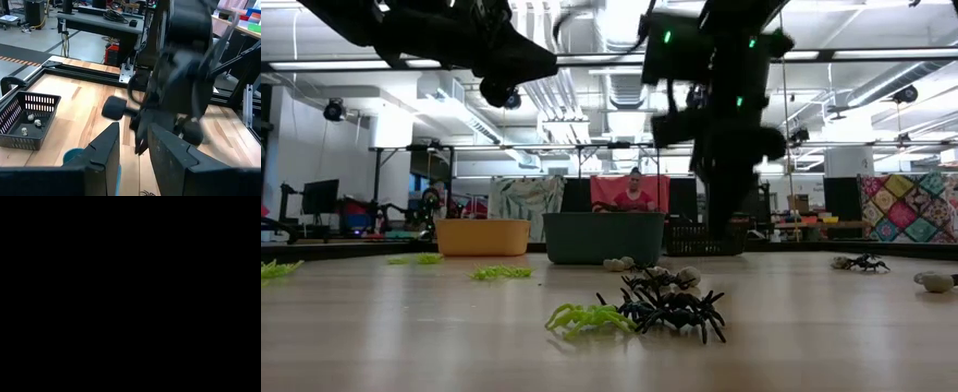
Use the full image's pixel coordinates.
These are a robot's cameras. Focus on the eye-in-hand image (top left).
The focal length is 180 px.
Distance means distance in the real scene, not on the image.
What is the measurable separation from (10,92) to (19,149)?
0.703 feet

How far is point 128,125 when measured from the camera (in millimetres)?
486

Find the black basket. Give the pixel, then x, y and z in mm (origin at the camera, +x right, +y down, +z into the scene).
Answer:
(25, 120), at (-261, 55, 417)

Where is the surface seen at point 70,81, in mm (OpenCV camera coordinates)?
(-218, -57, 617)

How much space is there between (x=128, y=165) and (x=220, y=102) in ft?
1.577

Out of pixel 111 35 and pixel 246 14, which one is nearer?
pixel 111 35

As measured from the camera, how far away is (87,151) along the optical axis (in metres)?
0.067

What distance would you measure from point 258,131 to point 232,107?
0.503 ft

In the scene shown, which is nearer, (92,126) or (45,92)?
(92,126)

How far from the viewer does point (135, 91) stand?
25.01 inches

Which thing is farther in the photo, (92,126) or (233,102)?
(233,102)

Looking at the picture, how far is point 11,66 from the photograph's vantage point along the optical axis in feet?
7.398

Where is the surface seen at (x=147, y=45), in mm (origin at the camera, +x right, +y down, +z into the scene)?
(64, -200, 679)

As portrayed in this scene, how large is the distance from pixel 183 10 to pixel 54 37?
3862mm

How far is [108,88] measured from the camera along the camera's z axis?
63.6cm

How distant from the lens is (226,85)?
121.47 inches

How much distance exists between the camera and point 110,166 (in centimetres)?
6.3

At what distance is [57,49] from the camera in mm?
3059
